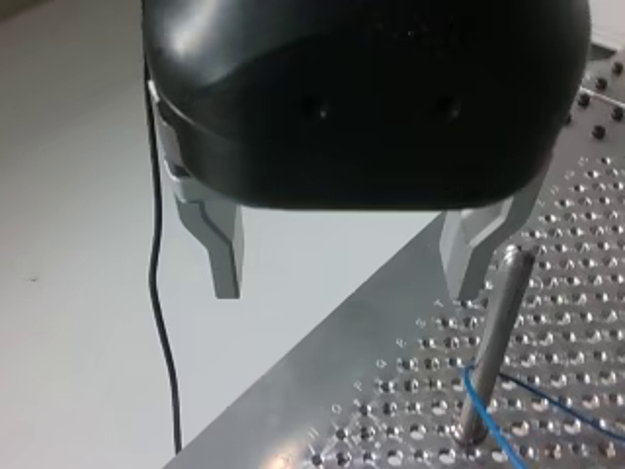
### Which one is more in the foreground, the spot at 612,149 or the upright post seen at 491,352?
the upright post seen at 491,352

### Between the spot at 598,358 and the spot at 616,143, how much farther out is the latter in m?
0.117m

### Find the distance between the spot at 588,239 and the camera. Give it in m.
0.416m

